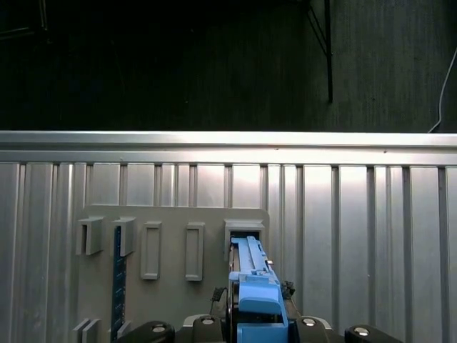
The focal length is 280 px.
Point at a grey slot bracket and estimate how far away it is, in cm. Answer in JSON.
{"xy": [89, 232], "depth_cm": 28.5}
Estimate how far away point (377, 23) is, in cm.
110.9
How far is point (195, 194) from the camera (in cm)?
31.4
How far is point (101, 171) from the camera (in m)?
0.32
